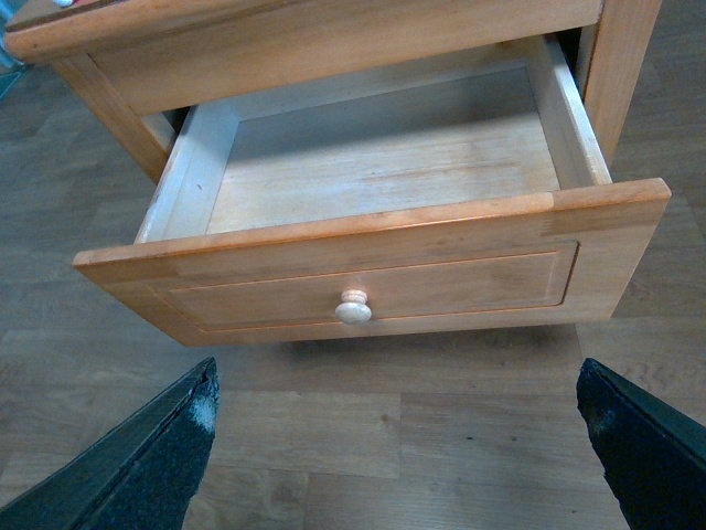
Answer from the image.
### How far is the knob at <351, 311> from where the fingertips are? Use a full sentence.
The distance from the fingertips to the knob at <351, 311> is 20.0 centimetres.

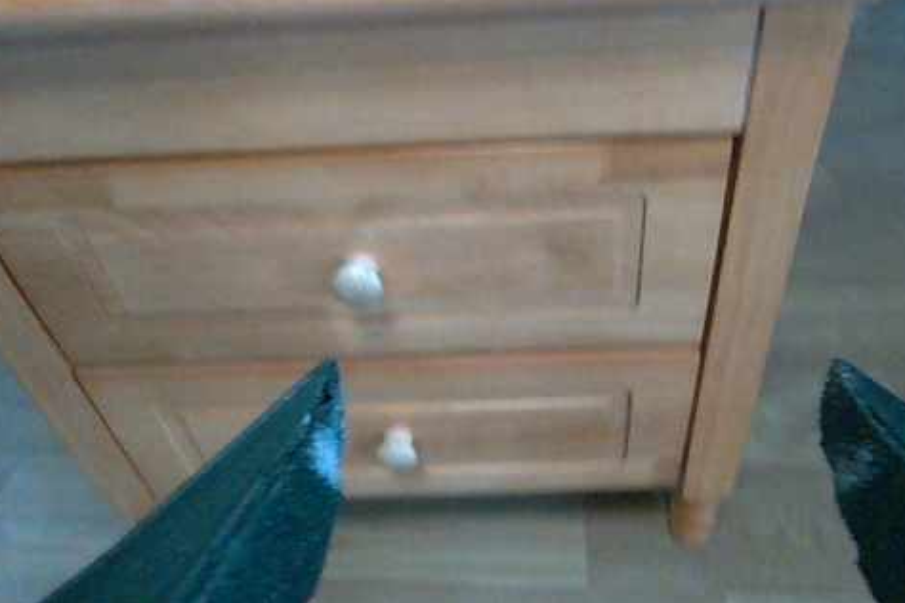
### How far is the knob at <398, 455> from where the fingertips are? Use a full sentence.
The distance from the fingertips to the knob at <398, 455> is 40.9 centimetres.

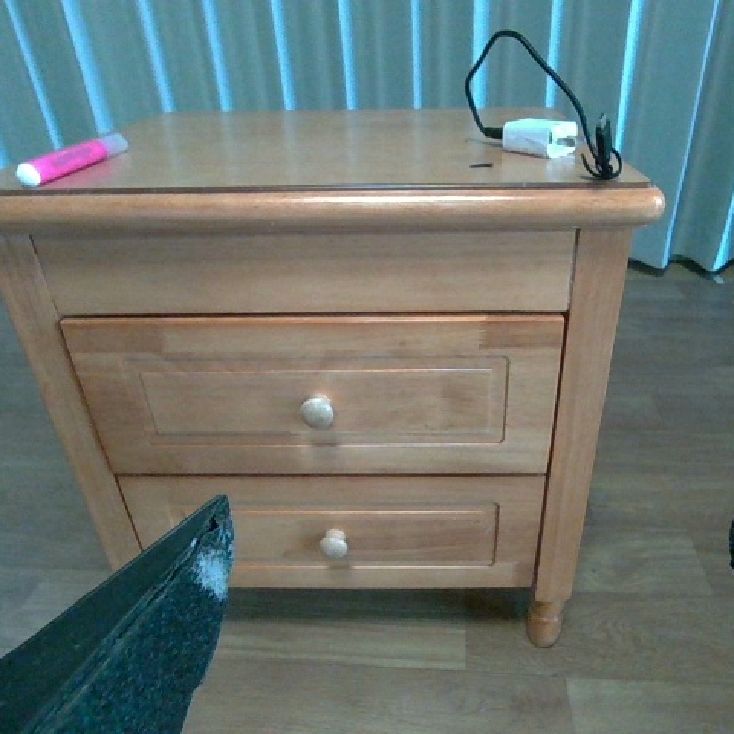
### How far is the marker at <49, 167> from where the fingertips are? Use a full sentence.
The distance from the fingertips to the marker at <49, 167> is 45.0 centimetres.

